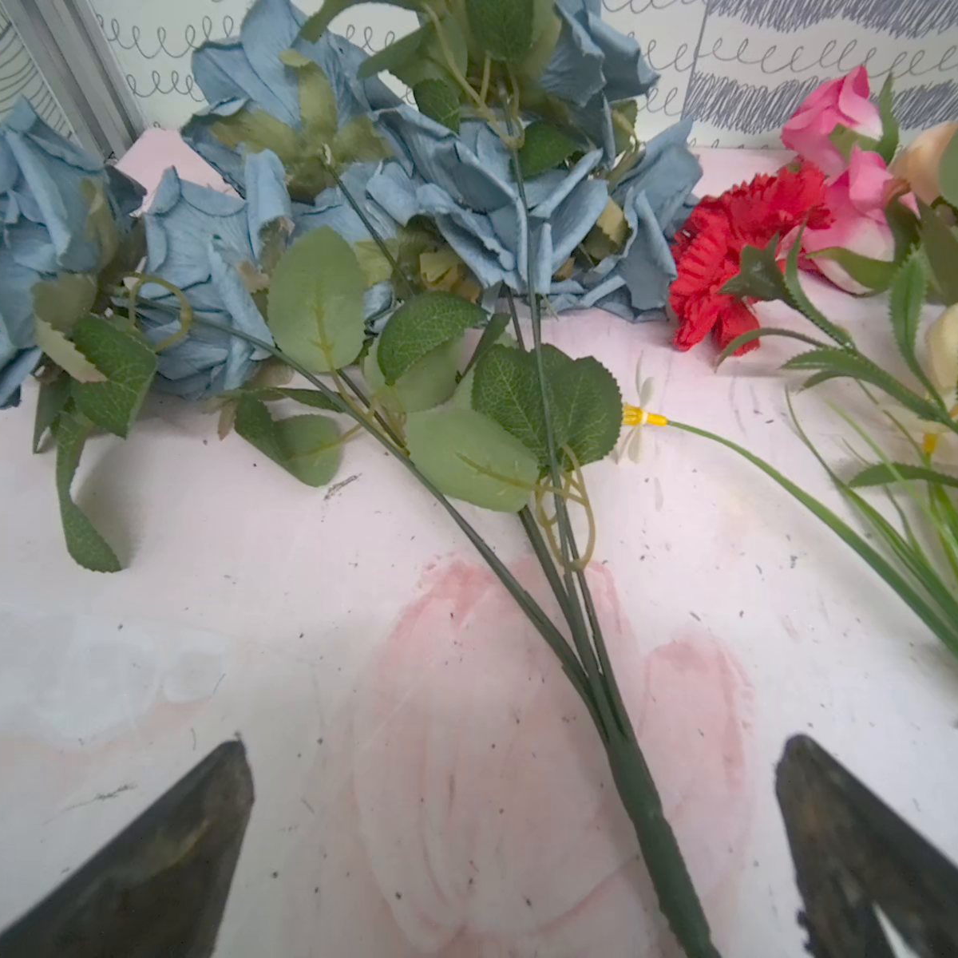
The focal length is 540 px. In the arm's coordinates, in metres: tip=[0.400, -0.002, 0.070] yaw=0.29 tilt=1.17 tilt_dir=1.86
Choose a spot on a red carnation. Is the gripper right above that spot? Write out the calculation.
Red carnation: pixel (735, 221)
Spot straight below the gripper: (512, 821)
Error right in the image ≈ 0.082 m
Error up in the image ≈ 0.173 m
Image right, in the arm's axes = (cos(yaw), sin(yaw)) = (cos(0.29), sin(0.29)) = (0.958, 0.286)
Image up, in the arm's axes = (-sin(yaw), cos(yaw)) = (-0.286, 0.958)
Move = error right × image right + error up × image up = 0.082 × (0.958, 0.286) + 0.173 × (-0.286, 0.958) = (0.029, 0.189) m
Target = tip + move = (0.400, -0.002) + (0.029, 0.189) = (0.429, 0.187) m
Length of the move = √(0.029² + 0.189²) = 0.191 m
Lined up (within 0.02 m)? 0.191 ≥ 0.02, so no
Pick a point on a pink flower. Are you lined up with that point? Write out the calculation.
Pink flower: pixel (837, 104)
Spot straight below the gripper: (512, 821)
Error right in the image ≈ 0.173 m
Error up in the image ≈ 0.302 m
Image right, in the arm's axes = (cos(yaw), sin(yaw)) = (cos(0.29), sin(0.29)) = (0.958, 0.286)
Image up, in the arm's axes = (-sin(yaw), cos(yaw)) = (-0.286, 0.958)
Move = error right × image right + error up × image up = 0.173 × (0.958, 0.286) + 0.302 × (-0.286, 0.958) = (0.079, 0.339) m
Target = tip + move = (0.400, -0.002) + (0.079, 0.339) = (0.479, 0.337) m
Length of the move = √(0.079² + 0.339²) = 0.348 m
Lined up (within 0.02 m)? 0.348 ≥ 0.02, so no
